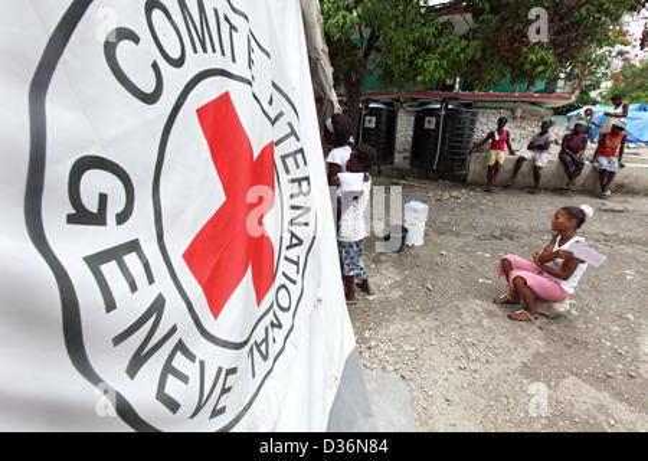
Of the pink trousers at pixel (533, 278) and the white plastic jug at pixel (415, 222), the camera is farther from the white plastic jug.
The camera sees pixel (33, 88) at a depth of 0.98 meters.
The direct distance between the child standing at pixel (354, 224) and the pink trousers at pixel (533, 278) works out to 1.39 meters.
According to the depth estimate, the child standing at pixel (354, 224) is 2.90 meters from the camera.
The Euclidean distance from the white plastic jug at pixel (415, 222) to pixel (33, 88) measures 3.51 meters.
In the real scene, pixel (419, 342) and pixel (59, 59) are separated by 2.55 meters, point to point.
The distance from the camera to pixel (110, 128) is 1.08 meters.
